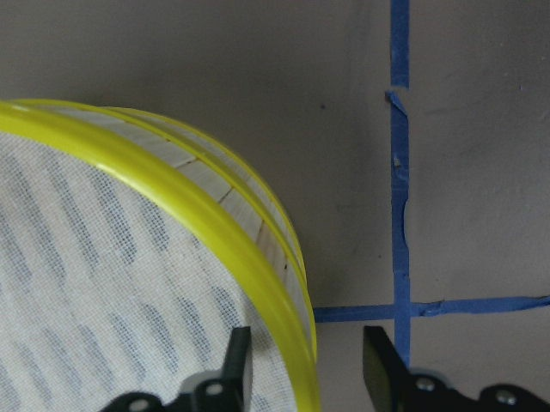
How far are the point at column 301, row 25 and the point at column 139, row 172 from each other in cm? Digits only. 14.0
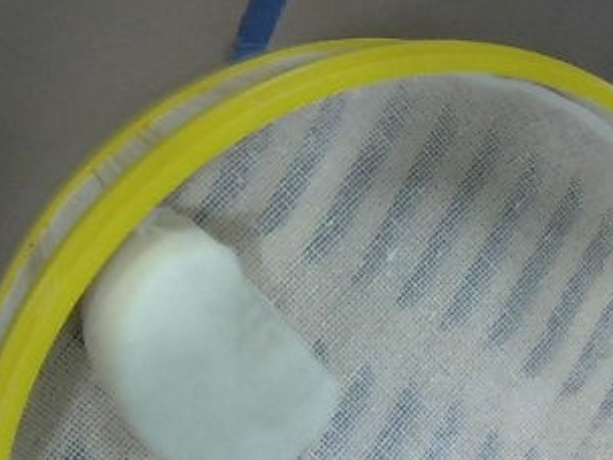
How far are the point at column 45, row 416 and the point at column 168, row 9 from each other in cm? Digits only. 11.1
